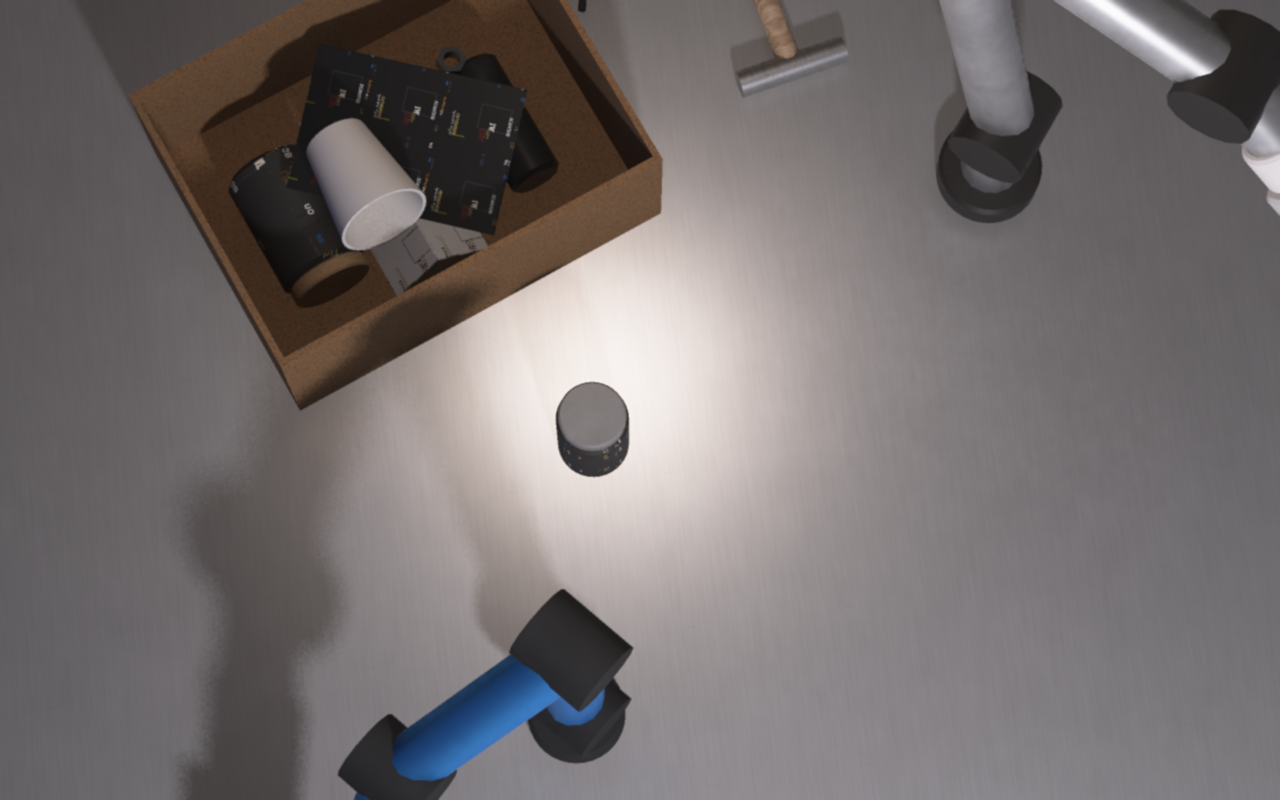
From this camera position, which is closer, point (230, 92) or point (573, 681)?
point (573, 681)

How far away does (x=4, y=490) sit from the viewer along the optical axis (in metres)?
3.024

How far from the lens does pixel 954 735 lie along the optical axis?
2970mm

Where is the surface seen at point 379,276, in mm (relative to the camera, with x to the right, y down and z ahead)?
(-253, -120, 3072)

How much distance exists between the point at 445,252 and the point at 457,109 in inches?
5.32

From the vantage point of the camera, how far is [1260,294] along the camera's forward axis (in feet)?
10.082

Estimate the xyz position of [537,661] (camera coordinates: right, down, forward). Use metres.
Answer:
(-0.084, 0.214, 2.596)

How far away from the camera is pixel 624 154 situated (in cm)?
307.1

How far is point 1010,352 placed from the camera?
305.9cm

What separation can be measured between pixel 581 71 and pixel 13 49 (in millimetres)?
568

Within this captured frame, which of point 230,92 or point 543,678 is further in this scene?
point 230,92

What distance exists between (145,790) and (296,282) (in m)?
0.497

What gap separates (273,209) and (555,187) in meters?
0.282

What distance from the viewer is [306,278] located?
299.1 cm

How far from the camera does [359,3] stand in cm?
302.0

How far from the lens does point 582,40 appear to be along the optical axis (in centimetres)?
295.9
